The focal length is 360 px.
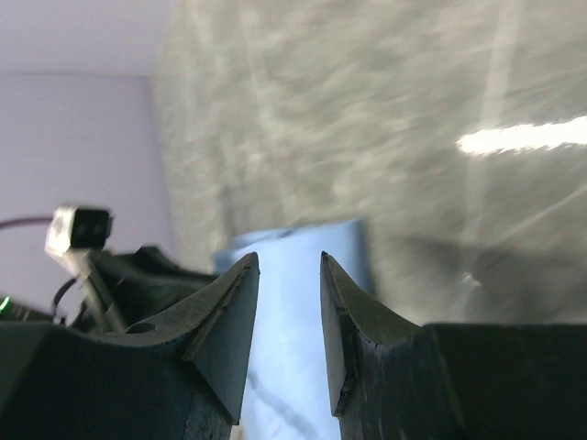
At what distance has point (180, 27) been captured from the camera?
406mm

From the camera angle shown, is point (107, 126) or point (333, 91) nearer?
point (333, 91)

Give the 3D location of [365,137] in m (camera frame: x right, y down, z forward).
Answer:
(0.028, -0.035, 0.156)

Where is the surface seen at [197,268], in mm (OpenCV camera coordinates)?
(-164, 79, 572)

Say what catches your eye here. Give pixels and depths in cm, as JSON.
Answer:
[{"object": "shirt", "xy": [298, 242], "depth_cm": 21.4}]

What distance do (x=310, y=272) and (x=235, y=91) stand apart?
16.3 cm

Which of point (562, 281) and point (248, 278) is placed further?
point (248, 278)

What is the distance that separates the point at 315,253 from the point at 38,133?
693mm

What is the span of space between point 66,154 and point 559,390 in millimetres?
811

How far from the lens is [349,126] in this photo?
6.45 inches

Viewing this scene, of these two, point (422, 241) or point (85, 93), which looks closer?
point (422, 241)

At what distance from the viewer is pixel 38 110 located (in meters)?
0.655

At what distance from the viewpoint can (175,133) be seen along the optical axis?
0.534 m

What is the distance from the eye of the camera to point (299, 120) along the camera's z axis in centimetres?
20.4

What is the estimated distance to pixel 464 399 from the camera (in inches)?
1.17

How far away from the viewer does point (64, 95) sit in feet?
2.200

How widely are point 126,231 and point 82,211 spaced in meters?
0.433

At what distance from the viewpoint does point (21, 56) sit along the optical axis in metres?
0.554
